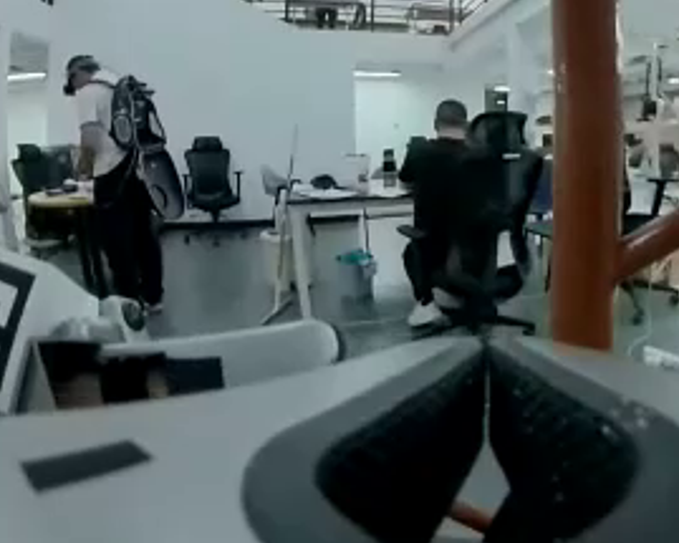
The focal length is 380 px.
Distance, the spot at <437, 316> to the coat rack at <579, 11>?
=> Around 7.1 ft.
Distance of the spot at <602, 241> relative to the spot at <236, 125>?
=> They're about 16.2 ft apart.
So which is further, the coat rack at <579, 11> or the spot at <523, 165>?
=> That's the spot at <523, 165>.
Which has more distance from the camera: the spot at <660, 66> or the spot at <236, 125>?
=> The spot at <236, 125>, I'd say.
